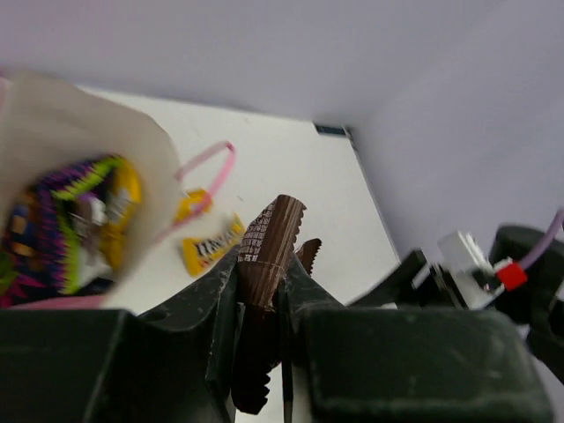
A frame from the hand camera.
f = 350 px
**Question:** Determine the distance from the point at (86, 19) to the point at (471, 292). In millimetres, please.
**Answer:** 618

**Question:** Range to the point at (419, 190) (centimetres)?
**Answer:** 83.3

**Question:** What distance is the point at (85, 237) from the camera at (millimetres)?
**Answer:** 366

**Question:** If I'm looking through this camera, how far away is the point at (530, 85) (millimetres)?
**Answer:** 644

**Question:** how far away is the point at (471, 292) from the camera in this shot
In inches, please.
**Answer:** 12.9

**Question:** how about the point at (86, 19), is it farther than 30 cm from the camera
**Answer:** yes

